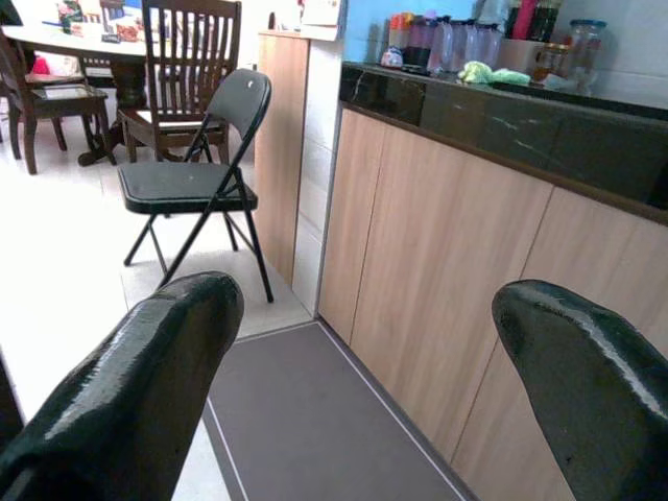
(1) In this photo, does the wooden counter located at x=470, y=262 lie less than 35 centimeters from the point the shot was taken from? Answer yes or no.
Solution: no
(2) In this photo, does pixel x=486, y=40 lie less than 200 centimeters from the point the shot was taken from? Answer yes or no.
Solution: yes
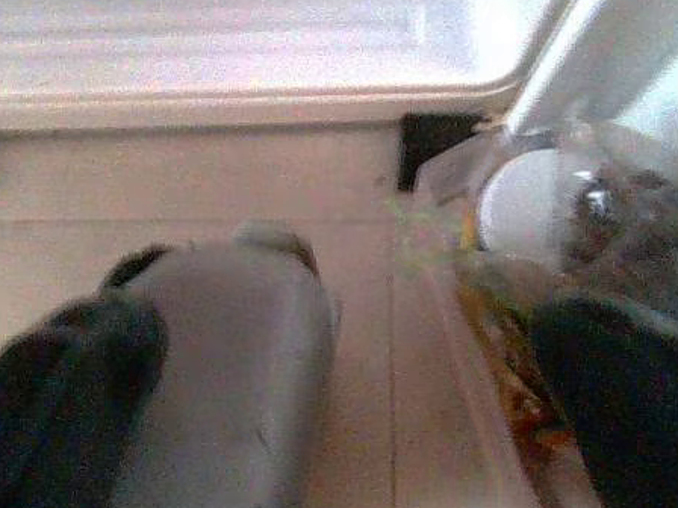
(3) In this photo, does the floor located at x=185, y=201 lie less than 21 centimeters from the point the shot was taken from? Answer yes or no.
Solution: no
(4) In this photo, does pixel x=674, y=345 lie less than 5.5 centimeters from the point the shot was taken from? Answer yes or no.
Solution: no
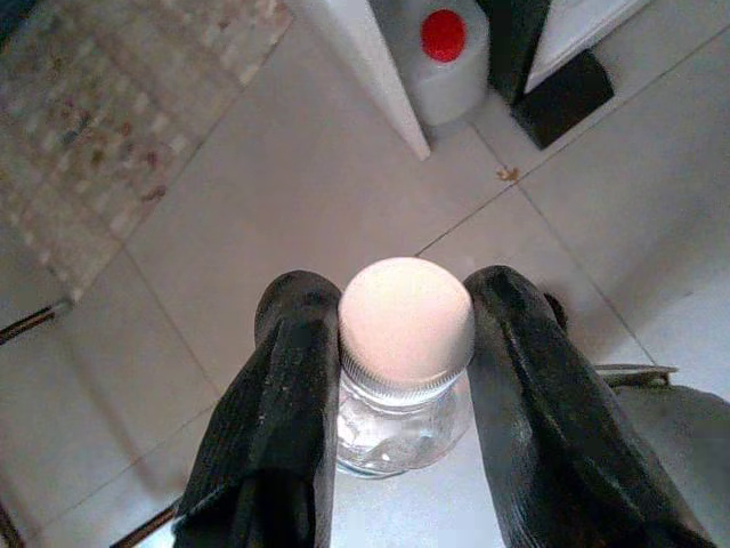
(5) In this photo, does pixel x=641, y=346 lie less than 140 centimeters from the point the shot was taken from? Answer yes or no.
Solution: yes
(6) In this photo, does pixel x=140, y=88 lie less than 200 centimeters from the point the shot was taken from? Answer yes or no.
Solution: yes
